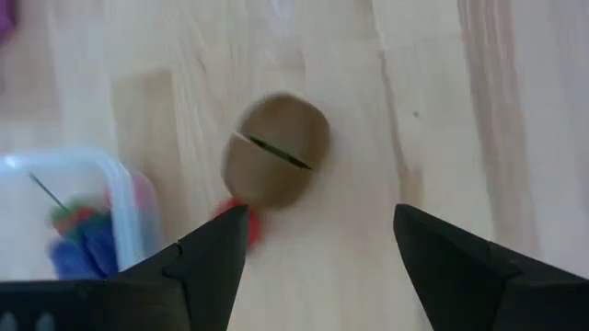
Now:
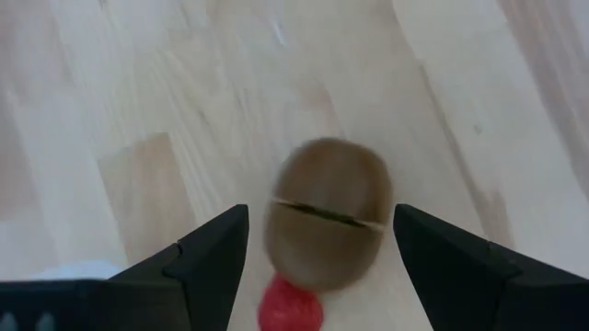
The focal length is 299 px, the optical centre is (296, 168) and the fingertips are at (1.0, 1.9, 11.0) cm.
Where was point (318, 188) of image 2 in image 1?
[272, 131]
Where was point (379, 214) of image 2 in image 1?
[315, 158]
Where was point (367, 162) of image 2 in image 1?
[313, 118]
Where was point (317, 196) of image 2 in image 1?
[270, 136]
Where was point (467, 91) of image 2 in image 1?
[414, 81]
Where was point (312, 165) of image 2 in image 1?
[270, 114]
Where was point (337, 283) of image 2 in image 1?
[276, 206]
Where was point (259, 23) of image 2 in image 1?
out of view
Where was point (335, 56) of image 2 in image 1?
[317, 32]
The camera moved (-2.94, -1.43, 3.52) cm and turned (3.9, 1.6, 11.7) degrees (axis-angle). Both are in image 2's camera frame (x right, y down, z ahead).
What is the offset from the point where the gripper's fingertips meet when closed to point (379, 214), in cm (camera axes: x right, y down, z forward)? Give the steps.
Same point in image 1: (315, 158)
Lens distortion: small
With the camera's turn undone = (315, 158) rotated by (-3.9, -1.6, -11.7) degrees = (306, 175)
Shift in x = 306 - 379 = -73 px
Pixels from centre = 306 - 296 = 10 px
Depth = (focal length · move right - pixels from centre · move ahead) / shift = (299 · (-2.94) - 10 · 3.52) / (-73) = (-879.06 - 35.2) / (-73) = -914.26 / (-73) = 12.5 cm
Right of the camera = (x - centre x) · depth / focal length = (379 - 296) · 12.5 / 299 = 3.5 cm
Down from the camera = (y - centre y) · depth / focal length = (214 - 168) · 12.5 / 299 = 1.9 cm
Offset = (right, down, depth) - fingertips = (3.5, 1.9, 12.5) - (1.0, 1.9, 11.0) = (2.5, 0.0, 1.5) cm
Would closing now pinch that exact spot? maybe
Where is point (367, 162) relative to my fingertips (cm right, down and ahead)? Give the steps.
Same point in image 1: (313, 118)
Lens distortion: small
With the camera's turn undone = (313, 118) rotated by (-3.9, -1.6, -11.7) degrees = (296, 137)
Shift in x = 296 - 367 = -71 px
Pixels from centre = 296 - 296 = 0 px
Depth = (focal length · move right - pixels from centre · move ahead) / shift = (299 · (-2.94) - 0 · 3.52) / (-71) = (-879.06 - 0) / (-71) = -879.06 / (-71) = 12.4 cm
Right of the camera = (x - centre x) · depth / focal length = (367 - 296) · 12.4 / 299 = 2.9 cm
Down from the camera = (y - centre y) · depth / focal length = (162 - 168) · 12.4 / 299 = -0.2 cm
Offset = (right, down, depth) - fingertips = (2.9, -0.2, 12.4) - (1.0, 1.9, 11.0) = (1.9, -2.1, 1.4) cm
Would closing now pinch that exact spot? no
